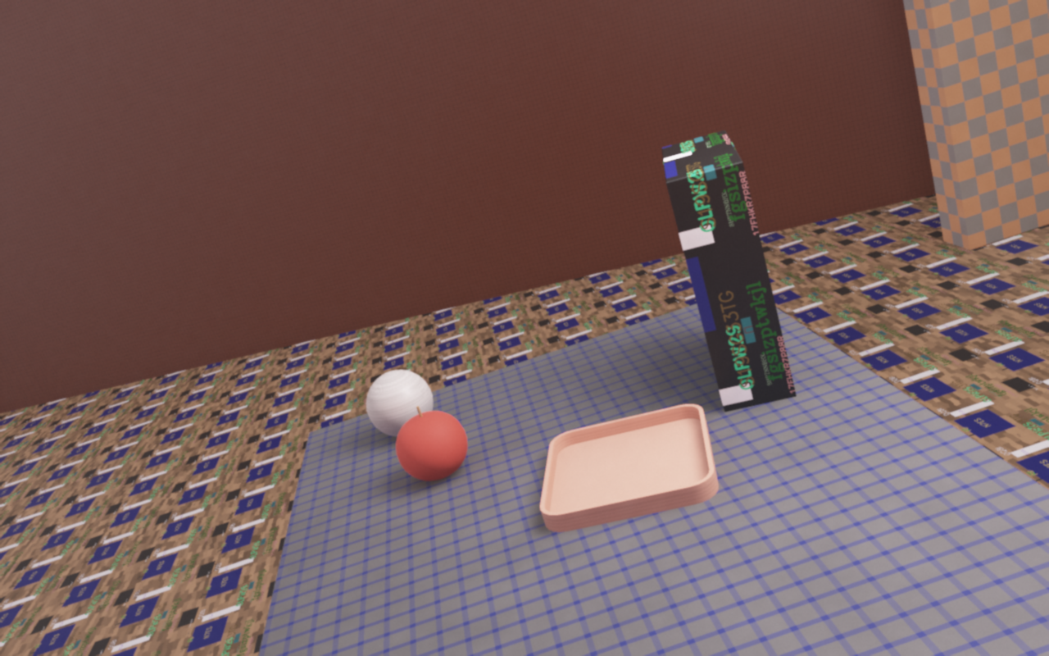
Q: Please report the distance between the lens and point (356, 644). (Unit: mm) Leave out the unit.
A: 644
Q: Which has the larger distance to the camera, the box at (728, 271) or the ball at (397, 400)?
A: ball
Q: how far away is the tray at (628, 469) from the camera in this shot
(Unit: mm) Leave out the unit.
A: 753
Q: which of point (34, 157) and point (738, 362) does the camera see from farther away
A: point (34, 157)
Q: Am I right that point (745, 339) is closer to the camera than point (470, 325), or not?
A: Yes.
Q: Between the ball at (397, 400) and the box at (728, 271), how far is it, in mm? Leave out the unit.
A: 349
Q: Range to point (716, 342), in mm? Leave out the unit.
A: 782
